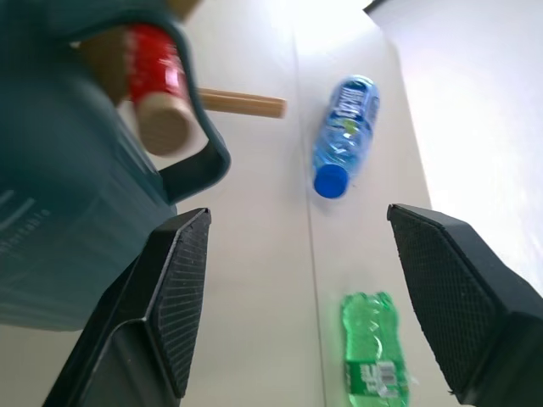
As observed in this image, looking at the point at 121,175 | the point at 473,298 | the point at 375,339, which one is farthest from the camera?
the point at 375,339

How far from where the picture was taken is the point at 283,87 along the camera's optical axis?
450 mm

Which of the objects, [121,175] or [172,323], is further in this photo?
[121,175]

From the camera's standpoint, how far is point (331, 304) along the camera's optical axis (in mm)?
374

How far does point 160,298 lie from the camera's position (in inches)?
2.39

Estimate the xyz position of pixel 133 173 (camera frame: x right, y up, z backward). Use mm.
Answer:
(-42, 9, -106)

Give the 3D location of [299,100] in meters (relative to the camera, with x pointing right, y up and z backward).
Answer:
(0.046, 0.143, -0.466)

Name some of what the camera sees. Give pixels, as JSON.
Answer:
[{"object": "red-tipped peg", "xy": [157, 86]}]

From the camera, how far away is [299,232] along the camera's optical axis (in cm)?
37.3

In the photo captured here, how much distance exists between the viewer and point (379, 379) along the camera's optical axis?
31.3 centimetres

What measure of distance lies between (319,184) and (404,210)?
290 mm

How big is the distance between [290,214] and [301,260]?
52mm

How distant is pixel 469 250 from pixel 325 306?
31.8 centimetres

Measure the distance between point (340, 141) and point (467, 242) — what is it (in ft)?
1.140

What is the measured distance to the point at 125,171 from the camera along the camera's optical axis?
0.100 metres

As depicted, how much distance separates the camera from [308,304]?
0.350m

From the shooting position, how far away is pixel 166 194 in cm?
13.7

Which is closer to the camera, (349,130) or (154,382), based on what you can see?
(154,382)
